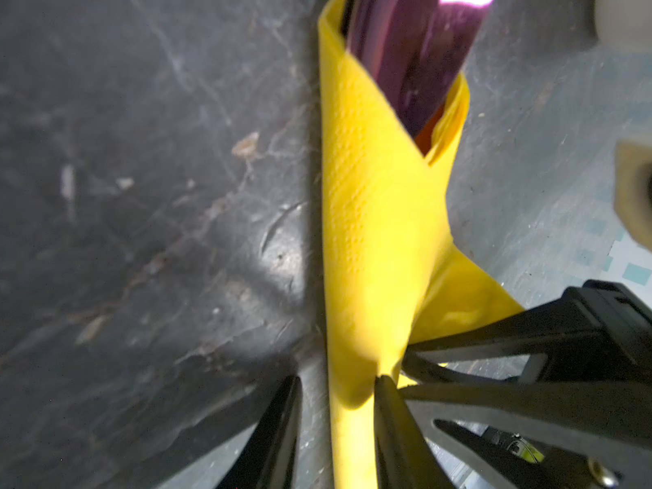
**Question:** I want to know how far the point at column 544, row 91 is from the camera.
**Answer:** It's 130 millimeters away.

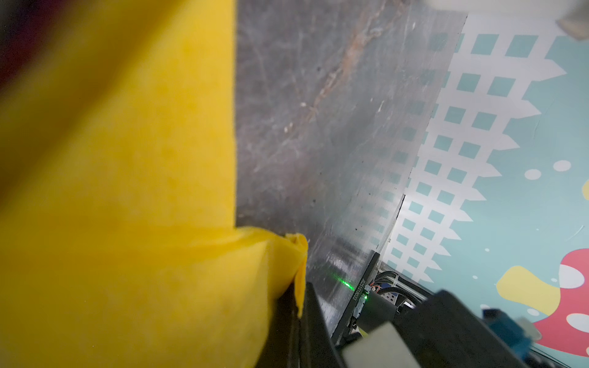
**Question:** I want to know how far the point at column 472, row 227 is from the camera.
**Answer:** It's 497 millimeters away.

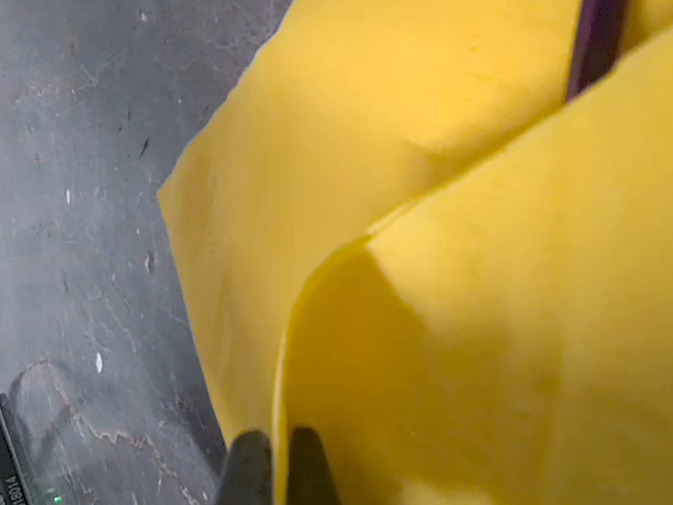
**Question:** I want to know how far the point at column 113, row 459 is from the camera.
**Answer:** It's 266 millimeters away.

